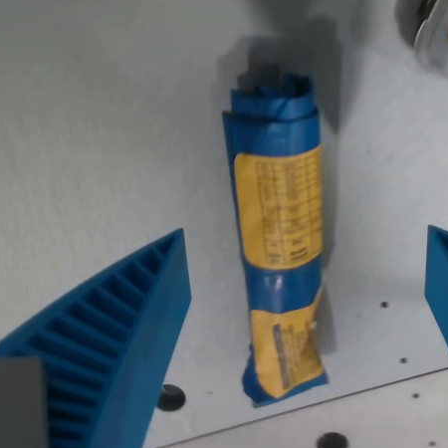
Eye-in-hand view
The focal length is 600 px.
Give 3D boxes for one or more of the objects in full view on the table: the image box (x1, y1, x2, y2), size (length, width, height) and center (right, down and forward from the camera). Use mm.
- blue and yellow wrapper: [223, 76, 328, 405], [144, 37, 34], [24, 11, 259] mm

